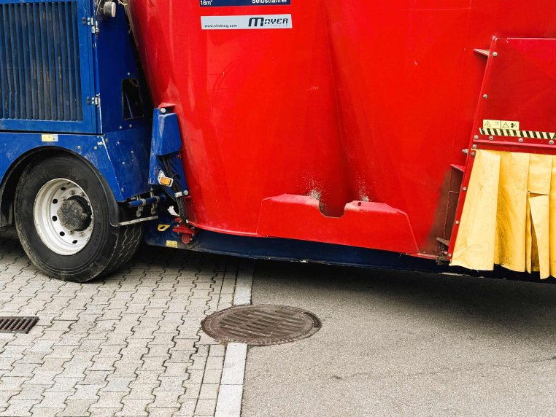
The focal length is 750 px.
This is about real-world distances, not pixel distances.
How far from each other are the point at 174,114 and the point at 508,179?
2478mm

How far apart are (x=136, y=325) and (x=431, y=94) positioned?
2.43 metres

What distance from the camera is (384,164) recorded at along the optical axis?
483 centimetres

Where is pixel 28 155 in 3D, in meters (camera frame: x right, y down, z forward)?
(-1.96, -0.43, 5.98)

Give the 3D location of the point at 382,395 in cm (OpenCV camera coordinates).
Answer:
(55, 96, 400)

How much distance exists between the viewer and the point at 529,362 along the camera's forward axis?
4390mm

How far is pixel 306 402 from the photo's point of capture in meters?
3.92

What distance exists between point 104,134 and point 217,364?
2.06 m

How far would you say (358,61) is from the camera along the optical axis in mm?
4712

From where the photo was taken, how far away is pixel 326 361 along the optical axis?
175 inches

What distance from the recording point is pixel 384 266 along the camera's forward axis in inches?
204

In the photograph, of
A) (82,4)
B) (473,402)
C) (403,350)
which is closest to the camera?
(473,402)

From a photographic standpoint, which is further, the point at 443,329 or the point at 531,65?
the point at 443,329

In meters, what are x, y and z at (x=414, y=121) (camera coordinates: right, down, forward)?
(0.86, -0.55, 4.63)

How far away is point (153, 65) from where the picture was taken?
18.3ft

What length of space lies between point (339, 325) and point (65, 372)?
1723mm

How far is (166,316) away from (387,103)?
82.1 inches

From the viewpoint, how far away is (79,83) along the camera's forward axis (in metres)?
5.58

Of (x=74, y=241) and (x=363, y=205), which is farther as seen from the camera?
(x=74, y=241)

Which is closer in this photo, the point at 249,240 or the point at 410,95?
the point at 410,95

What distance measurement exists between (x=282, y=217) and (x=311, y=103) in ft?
2.75

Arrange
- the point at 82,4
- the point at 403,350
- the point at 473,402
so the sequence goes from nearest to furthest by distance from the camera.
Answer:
the point at 473,402 < the point at 403,350 < the point at 82,4

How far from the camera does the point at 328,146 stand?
5041mm
